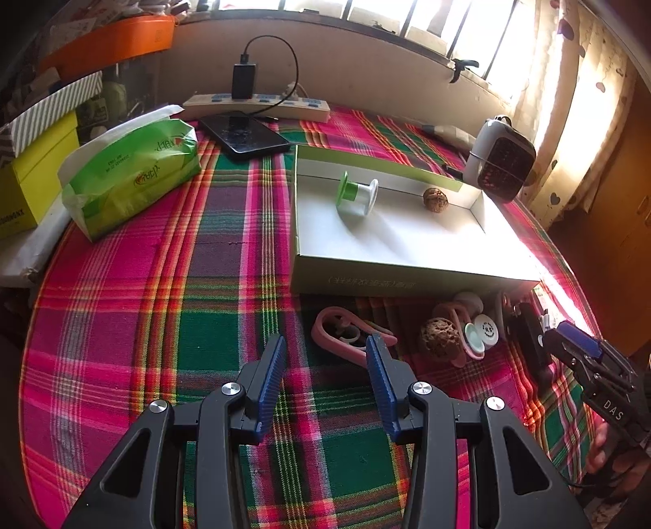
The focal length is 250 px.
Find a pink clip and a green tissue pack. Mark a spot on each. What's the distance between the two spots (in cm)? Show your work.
Pink clip: at (342, 318), depth ≈ 14.0 cm
Green tissue pack: at (132, 158), depth ≈ 15.5 cm
Gap in the image plane ≈ 22.2 cm
Depth gap = 15.5 − 14.0 = 1.5 cm
Straight-line distance = √(gap in the image plane² + depth gap²) = √(22.2² + 1.5²) = 22.3 cm
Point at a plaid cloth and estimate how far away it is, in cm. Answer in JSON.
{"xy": [163, 307], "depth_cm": 13.4}
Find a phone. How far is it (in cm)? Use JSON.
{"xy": [243, 138], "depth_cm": 26.1}
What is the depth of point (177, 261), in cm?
15.6
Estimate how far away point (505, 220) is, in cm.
23.3
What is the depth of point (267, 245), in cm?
18.0
